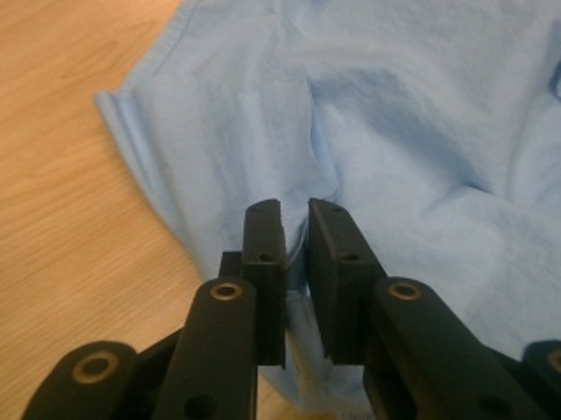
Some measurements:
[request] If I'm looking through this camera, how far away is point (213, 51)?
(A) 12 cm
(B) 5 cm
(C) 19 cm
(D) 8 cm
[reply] (C)
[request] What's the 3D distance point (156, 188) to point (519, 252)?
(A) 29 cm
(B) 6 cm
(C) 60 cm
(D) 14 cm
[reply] (D)
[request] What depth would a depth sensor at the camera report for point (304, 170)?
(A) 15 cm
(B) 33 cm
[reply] (A)
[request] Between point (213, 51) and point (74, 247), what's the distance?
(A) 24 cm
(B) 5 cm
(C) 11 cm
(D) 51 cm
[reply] (C)
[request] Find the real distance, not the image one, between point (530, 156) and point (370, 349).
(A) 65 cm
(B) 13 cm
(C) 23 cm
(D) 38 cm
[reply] (B)
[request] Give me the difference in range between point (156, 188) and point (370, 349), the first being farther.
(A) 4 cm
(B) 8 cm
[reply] (B)
